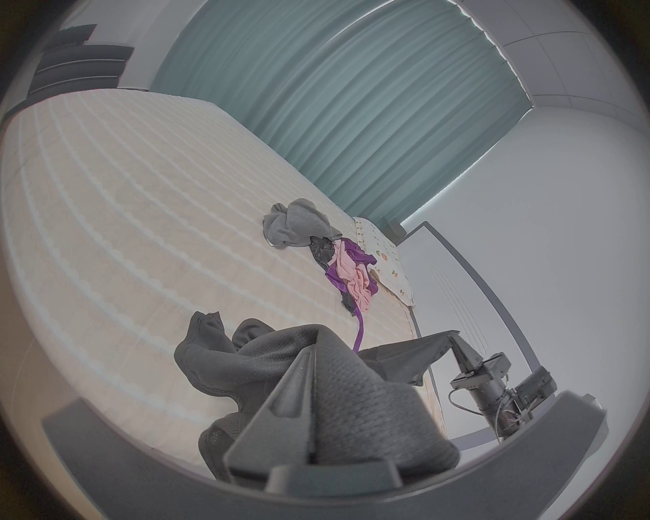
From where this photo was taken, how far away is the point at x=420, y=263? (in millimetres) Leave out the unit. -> 1134
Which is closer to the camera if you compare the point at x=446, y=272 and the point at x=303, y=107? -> point at x=446, y=272
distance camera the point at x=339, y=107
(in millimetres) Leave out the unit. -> 1193
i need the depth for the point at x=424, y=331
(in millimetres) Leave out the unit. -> 808
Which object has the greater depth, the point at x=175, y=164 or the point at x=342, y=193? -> point at x=342, y=193
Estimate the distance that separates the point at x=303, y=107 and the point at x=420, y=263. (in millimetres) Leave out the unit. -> 1590
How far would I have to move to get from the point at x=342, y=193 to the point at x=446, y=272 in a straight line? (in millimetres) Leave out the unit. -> 1154
